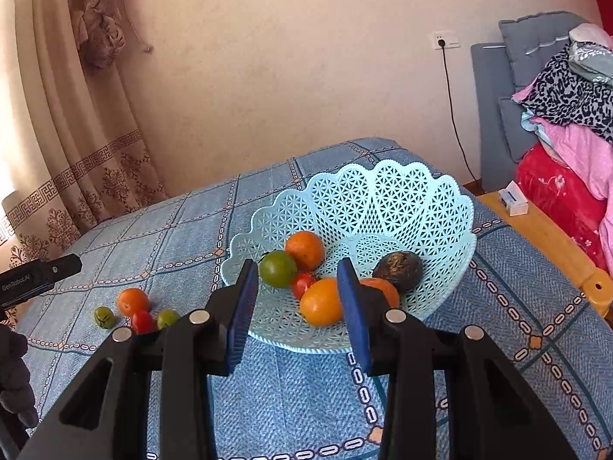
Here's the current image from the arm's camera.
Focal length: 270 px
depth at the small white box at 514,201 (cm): 78.6
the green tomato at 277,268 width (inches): 1.3
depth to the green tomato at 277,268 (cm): 23.1
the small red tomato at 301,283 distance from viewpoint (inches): 8.8
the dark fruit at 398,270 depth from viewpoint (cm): 19.0
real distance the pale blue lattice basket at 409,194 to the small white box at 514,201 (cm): 89.6
